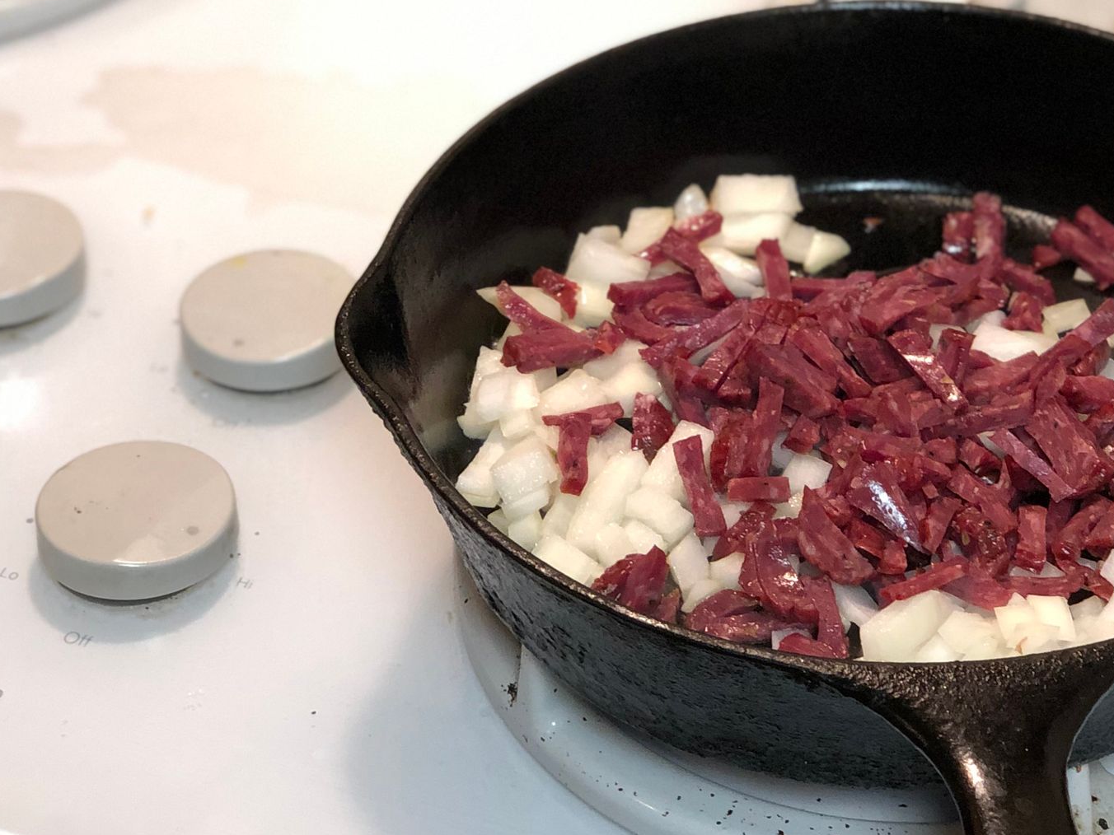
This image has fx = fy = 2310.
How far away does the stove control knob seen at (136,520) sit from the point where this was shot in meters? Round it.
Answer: 0.60 metres
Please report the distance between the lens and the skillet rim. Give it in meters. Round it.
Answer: 0.49 metres
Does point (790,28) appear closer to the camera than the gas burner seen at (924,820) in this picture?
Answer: no
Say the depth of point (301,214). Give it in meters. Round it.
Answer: 0.71 metres
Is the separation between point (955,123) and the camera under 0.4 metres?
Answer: no
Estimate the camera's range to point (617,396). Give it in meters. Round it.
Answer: 0.63 metres
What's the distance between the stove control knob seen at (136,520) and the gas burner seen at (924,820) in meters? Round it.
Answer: 0.22 metres
